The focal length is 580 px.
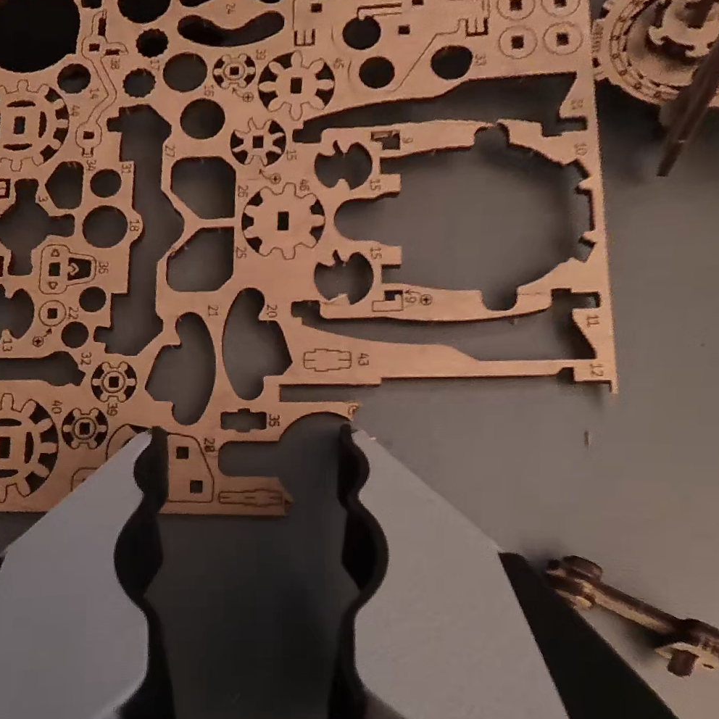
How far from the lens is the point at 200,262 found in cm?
17.9

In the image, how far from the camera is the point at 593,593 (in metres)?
0.136

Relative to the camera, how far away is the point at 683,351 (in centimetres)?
17.5

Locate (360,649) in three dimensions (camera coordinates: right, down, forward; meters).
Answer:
(0.000, 0.038, 0.071)

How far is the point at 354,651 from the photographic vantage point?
71 millimetres

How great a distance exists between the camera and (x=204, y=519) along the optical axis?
0.145 meters

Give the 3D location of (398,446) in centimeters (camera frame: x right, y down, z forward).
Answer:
(0.9, 2.5, 15.8)

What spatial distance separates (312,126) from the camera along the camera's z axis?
194 mm

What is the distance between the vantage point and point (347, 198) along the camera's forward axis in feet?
0.587

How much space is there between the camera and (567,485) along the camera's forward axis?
156 mm

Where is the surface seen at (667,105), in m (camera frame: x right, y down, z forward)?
(0.079, -0.064, 0.192)

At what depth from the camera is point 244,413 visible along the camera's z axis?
158 mm
